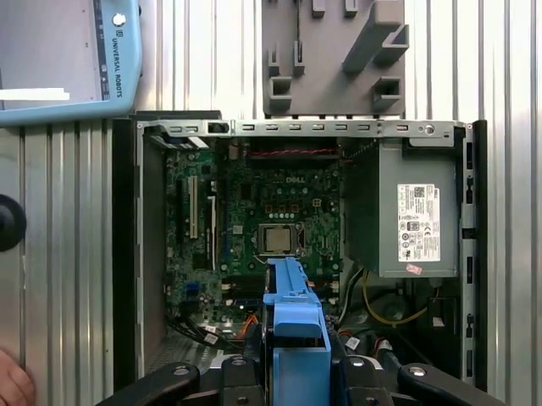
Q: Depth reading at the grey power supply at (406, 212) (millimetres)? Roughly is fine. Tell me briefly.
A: Around 334 mm.
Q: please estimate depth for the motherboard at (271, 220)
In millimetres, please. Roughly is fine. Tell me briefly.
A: Close to 470 mm.
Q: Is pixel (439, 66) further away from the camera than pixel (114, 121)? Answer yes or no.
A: Yes
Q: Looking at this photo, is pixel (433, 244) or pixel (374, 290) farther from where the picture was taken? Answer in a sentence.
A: Pixel (374, 290) is more distant.
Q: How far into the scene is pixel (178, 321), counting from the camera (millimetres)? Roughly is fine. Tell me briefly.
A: 433 mm.
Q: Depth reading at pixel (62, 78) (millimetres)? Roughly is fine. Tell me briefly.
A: Depth: 457 mm.
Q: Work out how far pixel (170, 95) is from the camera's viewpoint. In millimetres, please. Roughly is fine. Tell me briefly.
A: Looks like 484 mm.
